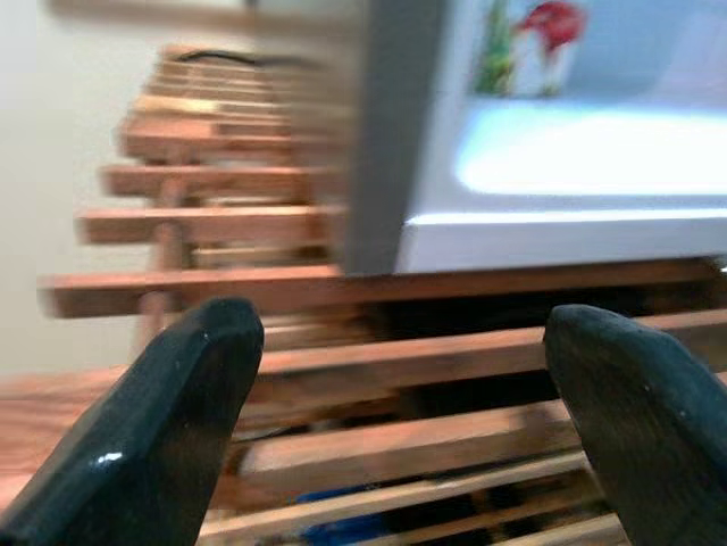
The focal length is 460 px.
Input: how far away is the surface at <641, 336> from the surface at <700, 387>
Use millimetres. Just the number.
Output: 12
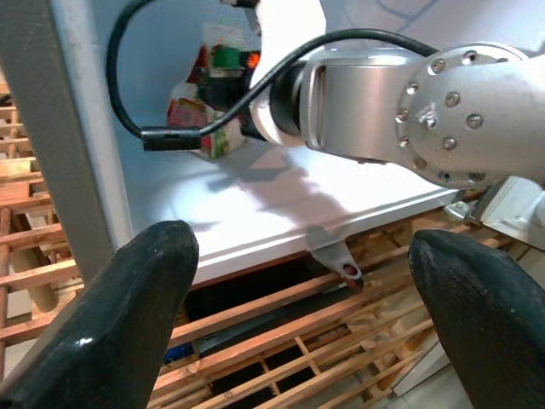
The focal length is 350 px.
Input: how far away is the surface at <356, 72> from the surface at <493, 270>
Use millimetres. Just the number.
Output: 113
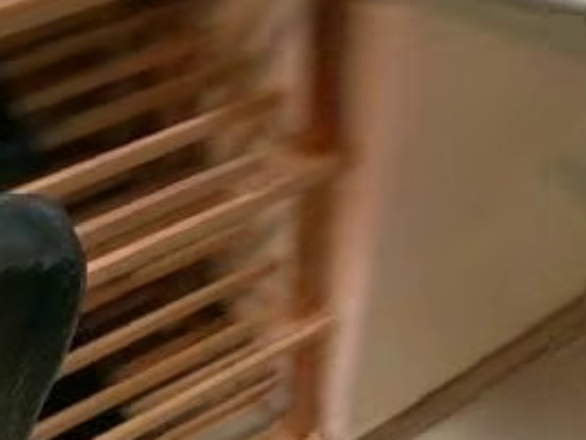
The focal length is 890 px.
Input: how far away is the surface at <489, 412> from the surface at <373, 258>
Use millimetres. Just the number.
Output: 383
